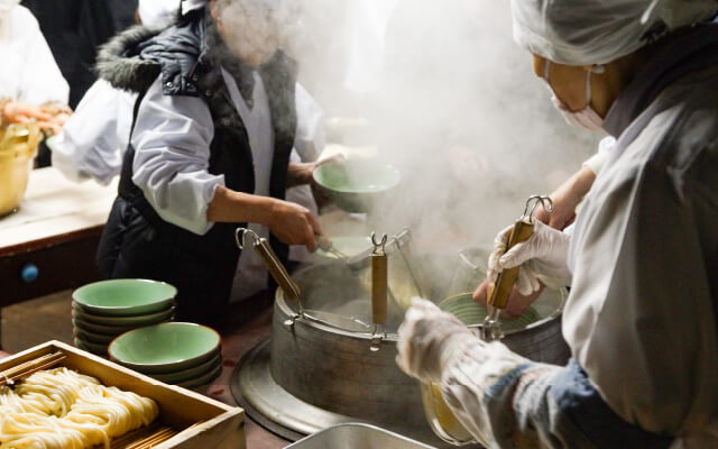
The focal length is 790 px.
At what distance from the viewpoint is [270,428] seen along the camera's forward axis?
193 centimetres

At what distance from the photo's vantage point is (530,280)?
6.42 ft

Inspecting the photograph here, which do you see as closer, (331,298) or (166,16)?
(331,298)

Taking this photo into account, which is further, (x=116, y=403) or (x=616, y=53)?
(x=116, y=403)

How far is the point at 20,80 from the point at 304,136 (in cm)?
248

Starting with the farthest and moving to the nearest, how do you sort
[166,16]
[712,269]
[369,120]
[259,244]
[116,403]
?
[369,120], [166,16], [259,244], [116,403], [712,269]

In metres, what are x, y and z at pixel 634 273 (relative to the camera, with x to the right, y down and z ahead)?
(0.39, 0.07, 1.12)

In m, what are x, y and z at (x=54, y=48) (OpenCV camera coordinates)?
(-2.16, -1.25, 5.62)

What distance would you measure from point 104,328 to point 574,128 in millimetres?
2164

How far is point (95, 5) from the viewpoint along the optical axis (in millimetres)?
5586

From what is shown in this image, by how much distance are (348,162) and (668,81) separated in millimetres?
1947

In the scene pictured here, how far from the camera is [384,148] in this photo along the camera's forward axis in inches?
141

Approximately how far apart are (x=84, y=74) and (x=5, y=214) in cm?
253

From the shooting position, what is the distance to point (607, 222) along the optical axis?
116 centimetres

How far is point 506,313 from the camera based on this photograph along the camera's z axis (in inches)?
85.7

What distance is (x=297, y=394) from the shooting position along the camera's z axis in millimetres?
2037

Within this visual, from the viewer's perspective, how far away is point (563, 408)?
118 centimetres

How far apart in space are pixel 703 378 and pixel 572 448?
21cm

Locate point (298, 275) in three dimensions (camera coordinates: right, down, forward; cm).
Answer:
(-17, 15, 231)

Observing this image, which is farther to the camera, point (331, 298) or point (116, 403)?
point (331, 298)

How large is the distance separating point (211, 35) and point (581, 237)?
182cm

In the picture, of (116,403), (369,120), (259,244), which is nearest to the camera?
(116,403)

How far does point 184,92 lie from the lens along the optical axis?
261cm
